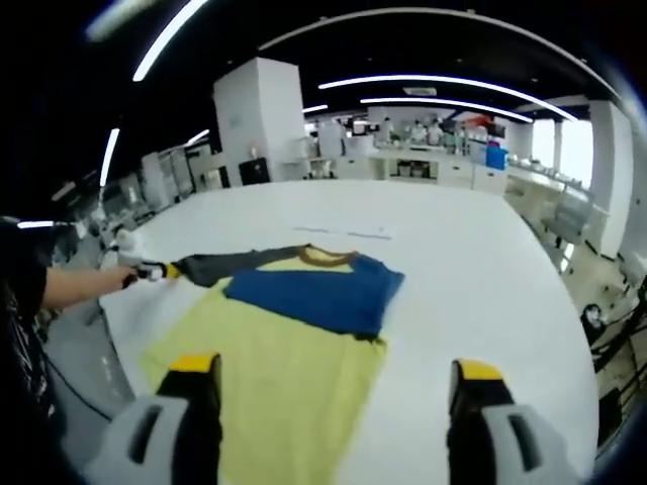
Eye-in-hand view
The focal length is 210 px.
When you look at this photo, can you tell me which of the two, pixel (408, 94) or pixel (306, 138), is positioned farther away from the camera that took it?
pixel (408, 94)
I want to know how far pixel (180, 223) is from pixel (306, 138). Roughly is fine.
220 centimeters
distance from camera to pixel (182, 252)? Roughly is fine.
57 centimeters
